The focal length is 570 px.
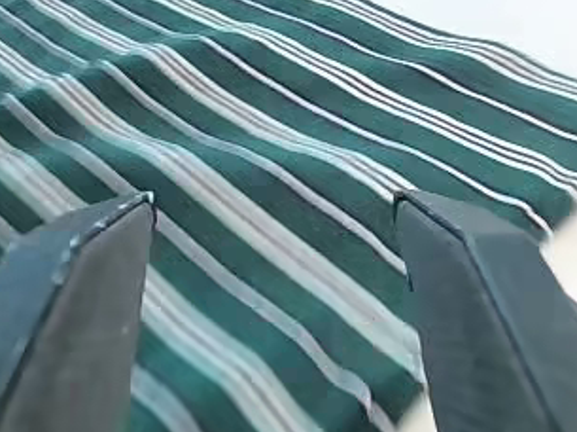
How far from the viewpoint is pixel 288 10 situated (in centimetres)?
26.0

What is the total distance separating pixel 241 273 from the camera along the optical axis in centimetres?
17.7

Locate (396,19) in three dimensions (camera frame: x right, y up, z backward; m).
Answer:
(0.046, 0.084, -0.246)

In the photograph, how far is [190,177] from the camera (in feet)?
0.650

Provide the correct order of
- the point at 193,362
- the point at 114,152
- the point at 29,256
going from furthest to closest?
the point at 114,152, the point at 193,362, the point at 29,256

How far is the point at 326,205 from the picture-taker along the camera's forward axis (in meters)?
0.186

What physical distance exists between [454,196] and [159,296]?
9.8 cm

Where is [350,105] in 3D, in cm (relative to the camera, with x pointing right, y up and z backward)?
(2.4, 4.2, -21.7)

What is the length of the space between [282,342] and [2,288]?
105mm

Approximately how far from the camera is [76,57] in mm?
255

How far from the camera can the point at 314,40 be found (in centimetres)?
24.4

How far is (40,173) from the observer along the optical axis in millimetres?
210

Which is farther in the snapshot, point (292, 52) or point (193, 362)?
point (292, 52)

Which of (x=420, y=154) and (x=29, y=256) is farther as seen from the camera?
(x=420, y=154)

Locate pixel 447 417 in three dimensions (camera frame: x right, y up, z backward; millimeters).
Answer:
(21, -26, -77)

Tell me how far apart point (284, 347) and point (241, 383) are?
0.015 meters

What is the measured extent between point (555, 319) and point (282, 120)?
0.536 feet

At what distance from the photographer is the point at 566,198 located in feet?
0.600

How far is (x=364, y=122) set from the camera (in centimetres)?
21.2

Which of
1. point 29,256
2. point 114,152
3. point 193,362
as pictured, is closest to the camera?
point 29,256

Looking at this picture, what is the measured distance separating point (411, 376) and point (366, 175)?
0.222 feet

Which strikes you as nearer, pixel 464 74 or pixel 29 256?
pixel 29 256

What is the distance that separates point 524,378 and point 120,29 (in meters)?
0.256
